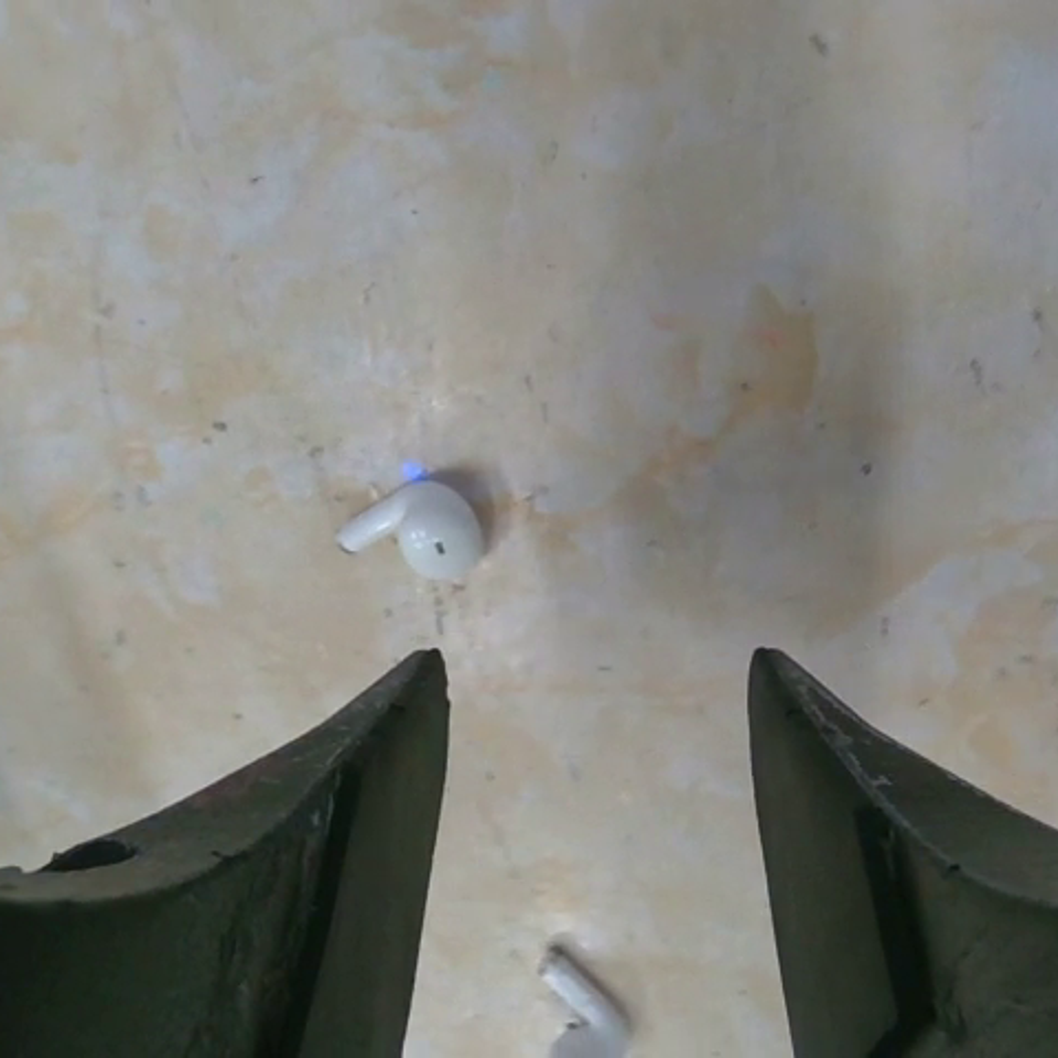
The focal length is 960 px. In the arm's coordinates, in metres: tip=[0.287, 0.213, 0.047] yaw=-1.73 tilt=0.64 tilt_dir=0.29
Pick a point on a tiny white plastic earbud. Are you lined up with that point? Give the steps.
Tiny white plastic earbud: pixel (426, 512)
Going straight down, the gripper lands at: (654, 596)
Gap right in the picture ≈ -0.044 m
Gap up in the picture ≈ 0.014 m
Picture right, in the arm's axes = (cos(yaw), sin(yaw)) = (cos(-1.73), sin(-1.73)) = (-0.159, -0.987)
Picture up, in the arm's axes = (-sin(yaw), cos(yaw)) = (0.987, -0.159)
Move = gap right × picture right + gap up × picture up = -0.044 × (-0.159, -0.987) + 0.014 × (0.987, -0.159) = (0.021, 0.041) m
Goal = tip + move = (0.287, 0.213) + (0.021, 0.041) = (0.308, 0.254) m
Distance to move = √(0.021² + 0.041²) = 0.046 m
Lined up (within 0.02 m)? 0.046 ≥ 0.02, so no
